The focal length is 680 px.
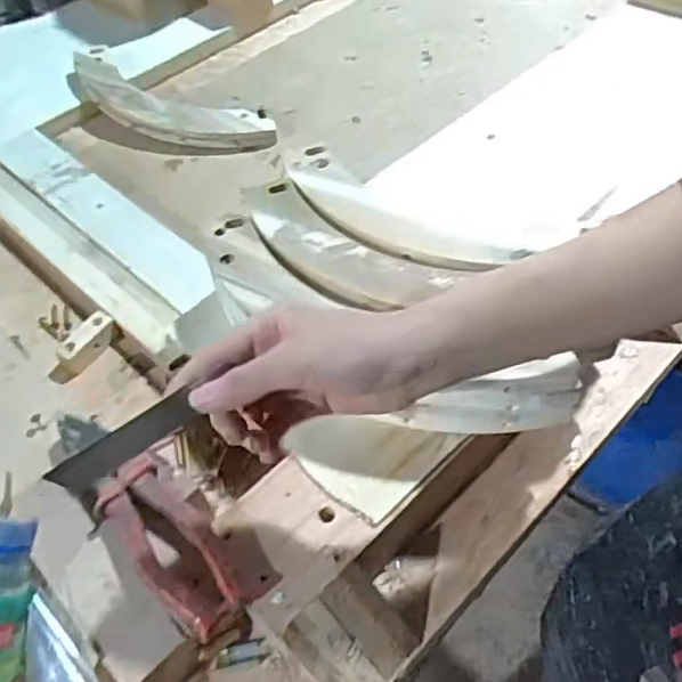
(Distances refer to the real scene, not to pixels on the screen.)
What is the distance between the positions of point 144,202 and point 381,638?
0.490 metres

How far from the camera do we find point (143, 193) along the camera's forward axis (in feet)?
2.399

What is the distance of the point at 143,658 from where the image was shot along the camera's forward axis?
1.256 ft

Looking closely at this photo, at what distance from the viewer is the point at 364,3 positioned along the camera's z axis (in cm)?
93.8

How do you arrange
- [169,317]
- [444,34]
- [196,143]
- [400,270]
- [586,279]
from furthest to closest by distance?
[444,34] → [196,143] → [169,317] → [400,270] → [586,279]

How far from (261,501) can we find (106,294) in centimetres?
26.7

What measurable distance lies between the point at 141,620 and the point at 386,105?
1.980 feet

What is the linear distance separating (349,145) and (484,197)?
19.8cm

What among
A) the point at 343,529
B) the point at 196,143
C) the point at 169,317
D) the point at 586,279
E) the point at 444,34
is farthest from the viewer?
the point at 444,34

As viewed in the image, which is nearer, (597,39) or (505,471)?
(505,471)

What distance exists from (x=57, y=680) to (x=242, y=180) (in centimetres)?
50.3

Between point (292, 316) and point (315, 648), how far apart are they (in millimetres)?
191

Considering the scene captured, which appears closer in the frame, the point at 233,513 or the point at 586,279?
the point at 586,279

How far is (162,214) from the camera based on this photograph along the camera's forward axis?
0.672m

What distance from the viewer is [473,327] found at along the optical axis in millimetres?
322

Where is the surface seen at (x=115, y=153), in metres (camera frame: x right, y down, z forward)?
(-0.255, -0.212, 0.771)

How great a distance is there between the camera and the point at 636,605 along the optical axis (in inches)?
16.21

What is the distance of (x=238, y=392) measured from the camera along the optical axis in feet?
1.057

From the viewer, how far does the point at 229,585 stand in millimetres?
388

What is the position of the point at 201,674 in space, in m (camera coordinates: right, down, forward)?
(-0.085, 0.203, 0.414)

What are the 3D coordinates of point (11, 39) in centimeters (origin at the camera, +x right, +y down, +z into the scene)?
(-43.9, -40.3, 90.9)

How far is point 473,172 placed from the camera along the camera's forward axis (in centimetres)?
62.6

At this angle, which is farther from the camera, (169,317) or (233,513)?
(169,317)
